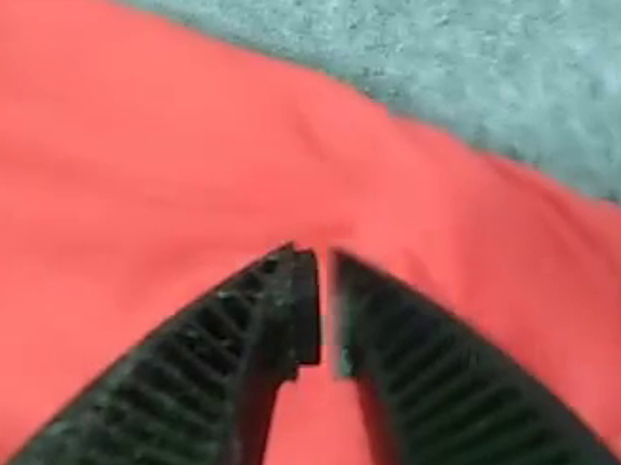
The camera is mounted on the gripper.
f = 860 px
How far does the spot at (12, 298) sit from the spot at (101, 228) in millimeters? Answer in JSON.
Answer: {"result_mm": 26}
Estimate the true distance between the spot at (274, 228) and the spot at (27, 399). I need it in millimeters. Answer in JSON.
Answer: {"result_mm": 69}
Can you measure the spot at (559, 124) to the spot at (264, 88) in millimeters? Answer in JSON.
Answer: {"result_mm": 67}
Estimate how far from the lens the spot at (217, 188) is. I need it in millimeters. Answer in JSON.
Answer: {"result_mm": 201}
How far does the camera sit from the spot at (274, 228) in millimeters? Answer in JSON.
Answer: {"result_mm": 201}
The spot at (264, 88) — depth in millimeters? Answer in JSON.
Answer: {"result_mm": 192}
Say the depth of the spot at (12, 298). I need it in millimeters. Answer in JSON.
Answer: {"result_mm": 208}
